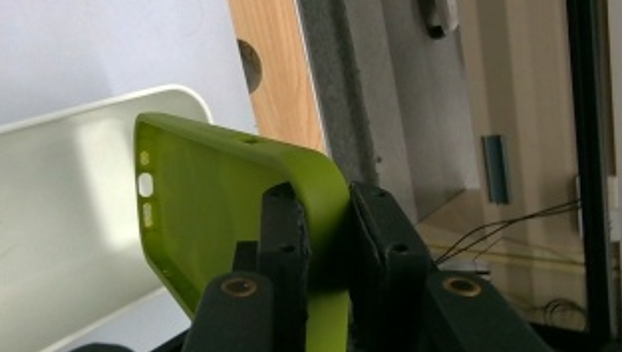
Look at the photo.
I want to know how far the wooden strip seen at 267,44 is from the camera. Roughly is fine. 41 centimeters
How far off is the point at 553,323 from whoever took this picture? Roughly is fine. 134 centimeters
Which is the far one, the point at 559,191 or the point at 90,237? The point at 559,191
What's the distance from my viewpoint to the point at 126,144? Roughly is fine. 29 centimeters
